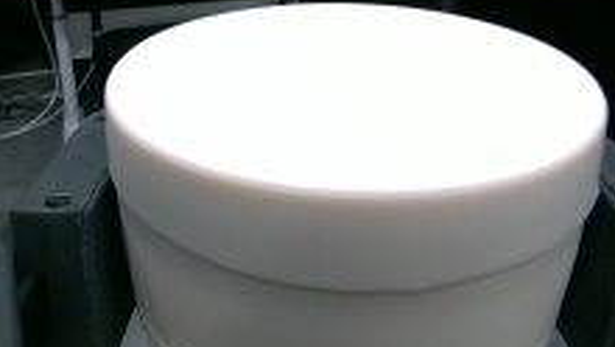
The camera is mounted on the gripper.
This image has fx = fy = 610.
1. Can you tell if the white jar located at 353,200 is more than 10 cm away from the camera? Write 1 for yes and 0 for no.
0
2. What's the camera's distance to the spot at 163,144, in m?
About 0.060 m
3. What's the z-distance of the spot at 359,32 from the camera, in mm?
About 90 mm
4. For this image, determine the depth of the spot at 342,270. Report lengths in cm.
About 5.7 cm
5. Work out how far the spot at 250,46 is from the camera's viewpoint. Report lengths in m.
About 0.084 m
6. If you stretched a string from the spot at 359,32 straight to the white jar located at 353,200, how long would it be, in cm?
About 4.3 cm
